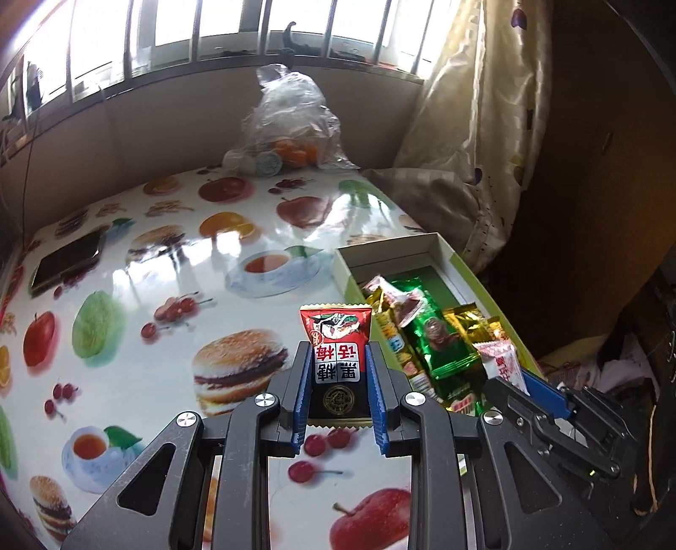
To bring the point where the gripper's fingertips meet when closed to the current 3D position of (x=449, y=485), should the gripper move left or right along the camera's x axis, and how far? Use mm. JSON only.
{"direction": "right", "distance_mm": 26}

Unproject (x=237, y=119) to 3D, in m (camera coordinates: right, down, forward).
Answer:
(-0.200, -0.332, 0.421)

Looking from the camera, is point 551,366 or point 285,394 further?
point 551,366

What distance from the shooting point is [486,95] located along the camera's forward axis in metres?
0.412

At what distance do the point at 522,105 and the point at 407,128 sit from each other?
1.101 ft

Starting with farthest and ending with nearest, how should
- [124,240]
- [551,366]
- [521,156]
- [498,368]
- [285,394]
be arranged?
[551,366] → [521,156] → [124,240] → [498,368] → [285,394]

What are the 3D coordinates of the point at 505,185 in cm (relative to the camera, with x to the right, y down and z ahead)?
(41.7, -24.4, 51.0)

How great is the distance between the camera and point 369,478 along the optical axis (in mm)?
163

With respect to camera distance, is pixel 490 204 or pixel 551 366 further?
pixel 551 366

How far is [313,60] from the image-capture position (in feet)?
1.317

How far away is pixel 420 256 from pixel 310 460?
0.273 m

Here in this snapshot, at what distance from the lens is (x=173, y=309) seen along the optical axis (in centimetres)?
23.1

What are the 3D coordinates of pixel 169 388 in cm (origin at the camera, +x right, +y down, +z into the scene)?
(-14.6, 9.1, 18.1)

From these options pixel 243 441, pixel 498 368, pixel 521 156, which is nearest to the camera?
pixel 243 441

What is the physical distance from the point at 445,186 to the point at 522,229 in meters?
0.396

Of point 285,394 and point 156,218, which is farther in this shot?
point 156,218

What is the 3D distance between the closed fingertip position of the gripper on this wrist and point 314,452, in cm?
10.6

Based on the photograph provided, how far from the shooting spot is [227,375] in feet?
0.661

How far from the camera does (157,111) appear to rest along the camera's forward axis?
32.4 centimetres

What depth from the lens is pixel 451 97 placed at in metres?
0.512

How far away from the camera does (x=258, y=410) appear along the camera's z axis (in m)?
0.072

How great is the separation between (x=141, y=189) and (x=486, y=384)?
1.864 ft

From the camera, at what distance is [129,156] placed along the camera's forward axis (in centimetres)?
34.4

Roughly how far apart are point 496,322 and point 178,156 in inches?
23.60

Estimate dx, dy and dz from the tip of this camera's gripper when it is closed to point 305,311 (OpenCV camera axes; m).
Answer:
(-0.016, -0.021, 0.003)

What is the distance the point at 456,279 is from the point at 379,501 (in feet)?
0.859

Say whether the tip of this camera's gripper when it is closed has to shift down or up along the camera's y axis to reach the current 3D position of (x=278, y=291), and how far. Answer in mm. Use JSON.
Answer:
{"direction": "up", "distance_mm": 28}
